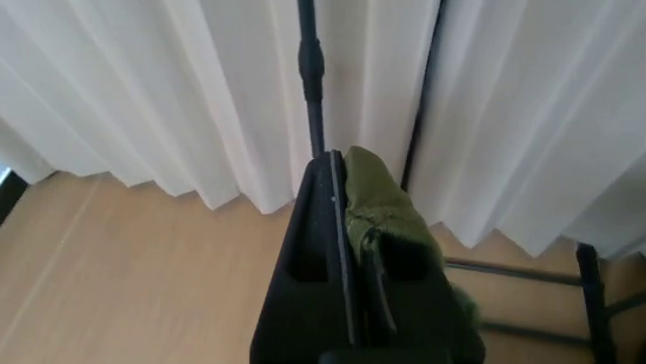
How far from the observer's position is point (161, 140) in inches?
40.38

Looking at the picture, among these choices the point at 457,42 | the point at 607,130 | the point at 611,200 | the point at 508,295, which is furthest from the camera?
the point at 508,295

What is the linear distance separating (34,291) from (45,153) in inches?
18.85

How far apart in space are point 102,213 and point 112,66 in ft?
2.475

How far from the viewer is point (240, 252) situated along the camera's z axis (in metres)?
1.255

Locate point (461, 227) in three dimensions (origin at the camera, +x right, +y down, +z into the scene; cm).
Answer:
(41.1, 13.5, 114.4)

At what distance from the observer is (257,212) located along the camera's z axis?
52.11 inches

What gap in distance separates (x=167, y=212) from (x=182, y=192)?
0.090 m

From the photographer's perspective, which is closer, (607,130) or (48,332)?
(607,130)

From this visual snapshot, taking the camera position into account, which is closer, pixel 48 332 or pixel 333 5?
pixel 333 5

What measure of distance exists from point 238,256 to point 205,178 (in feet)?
0.912

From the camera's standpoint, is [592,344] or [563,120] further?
[592,344]

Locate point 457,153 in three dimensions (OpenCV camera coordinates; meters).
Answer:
(0.315, -0.067, 0.906)

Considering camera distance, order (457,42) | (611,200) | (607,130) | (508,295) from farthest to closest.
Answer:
(508,295), (611,200), (607,130), (457,42)

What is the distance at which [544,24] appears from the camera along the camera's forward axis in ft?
1.938

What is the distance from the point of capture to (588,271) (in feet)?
3.715

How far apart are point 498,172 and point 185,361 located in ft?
3.268

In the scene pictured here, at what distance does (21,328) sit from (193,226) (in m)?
0.616

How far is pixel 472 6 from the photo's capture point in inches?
21.24

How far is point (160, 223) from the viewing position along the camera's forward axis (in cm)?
133.4

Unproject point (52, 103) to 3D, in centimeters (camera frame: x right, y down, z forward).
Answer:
(-74.5, -21.8, 103.3)

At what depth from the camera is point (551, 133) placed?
2.656 ft

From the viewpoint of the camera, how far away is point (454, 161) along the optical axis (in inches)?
36.79
